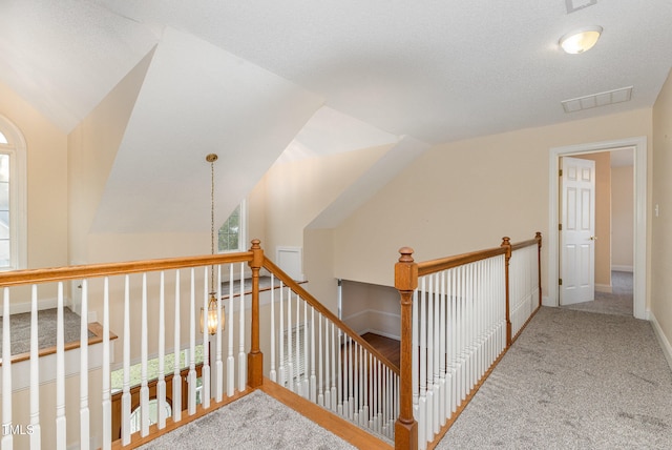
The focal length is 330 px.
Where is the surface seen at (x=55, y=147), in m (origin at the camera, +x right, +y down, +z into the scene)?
(-3.83, -1.05, 4.52)

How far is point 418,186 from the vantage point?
18.9 ft

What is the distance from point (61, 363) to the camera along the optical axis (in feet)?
5.22

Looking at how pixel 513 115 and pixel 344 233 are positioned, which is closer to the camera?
pixel 513 115

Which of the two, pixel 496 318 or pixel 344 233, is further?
pixel 344 233

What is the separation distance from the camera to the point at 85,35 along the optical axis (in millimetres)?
2537

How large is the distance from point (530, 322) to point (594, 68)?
2.68 m

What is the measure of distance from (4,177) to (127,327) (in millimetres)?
4053

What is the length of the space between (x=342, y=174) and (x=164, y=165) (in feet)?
9.23

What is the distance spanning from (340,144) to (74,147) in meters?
3.66

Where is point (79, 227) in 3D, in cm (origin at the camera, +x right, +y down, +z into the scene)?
(-323, 3, 418)

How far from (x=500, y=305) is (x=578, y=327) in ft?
4.59

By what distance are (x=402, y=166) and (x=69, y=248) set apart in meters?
5.13

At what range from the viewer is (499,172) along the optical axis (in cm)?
493

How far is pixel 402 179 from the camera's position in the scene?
5.93 meters

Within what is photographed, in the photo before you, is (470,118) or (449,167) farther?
(449,167)

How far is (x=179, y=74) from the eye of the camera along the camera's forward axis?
2.72 meters

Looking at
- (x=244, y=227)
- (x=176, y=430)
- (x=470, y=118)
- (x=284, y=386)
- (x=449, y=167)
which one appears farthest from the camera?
(x=244, y=227)

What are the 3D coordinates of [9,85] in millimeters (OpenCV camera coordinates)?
(-4039, -1723, 4109)

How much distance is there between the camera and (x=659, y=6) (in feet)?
6.97

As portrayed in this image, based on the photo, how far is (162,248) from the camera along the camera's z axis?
4.46 metres

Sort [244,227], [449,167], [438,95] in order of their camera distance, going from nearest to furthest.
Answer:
[438,95]
[449,167]
[244,227]

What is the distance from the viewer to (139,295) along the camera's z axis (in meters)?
4.14
